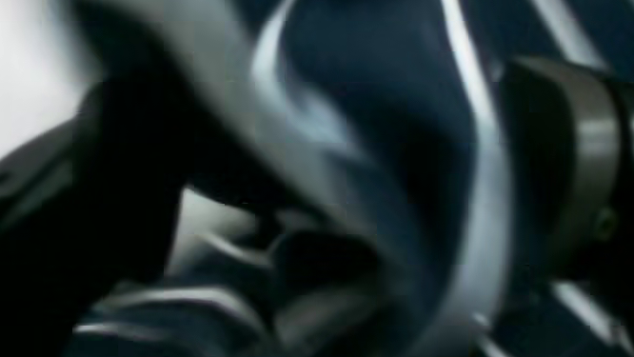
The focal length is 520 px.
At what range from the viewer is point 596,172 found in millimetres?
72

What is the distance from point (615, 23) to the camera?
156 millimetres

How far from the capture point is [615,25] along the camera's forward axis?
0.513 ft

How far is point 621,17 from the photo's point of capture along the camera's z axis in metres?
0.155

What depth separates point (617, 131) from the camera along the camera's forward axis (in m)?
0.070

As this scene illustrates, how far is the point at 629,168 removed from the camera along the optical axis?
0.233 ft
